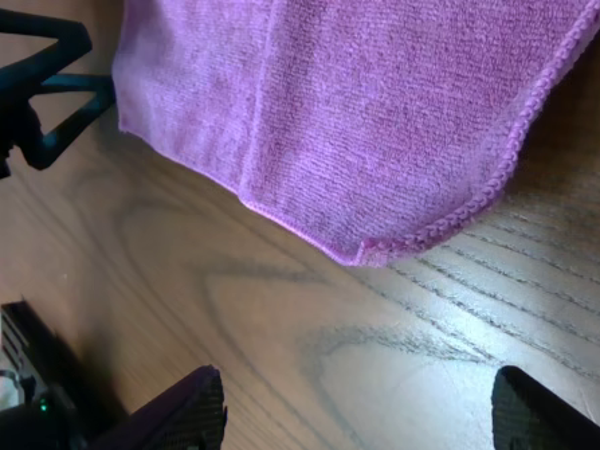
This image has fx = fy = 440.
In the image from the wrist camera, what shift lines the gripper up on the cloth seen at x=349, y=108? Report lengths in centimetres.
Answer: left by 0.2cm / up by 4.6cm
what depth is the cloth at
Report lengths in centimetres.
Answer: 17.7cm
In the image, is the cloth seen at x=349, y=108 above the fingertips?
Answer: yes
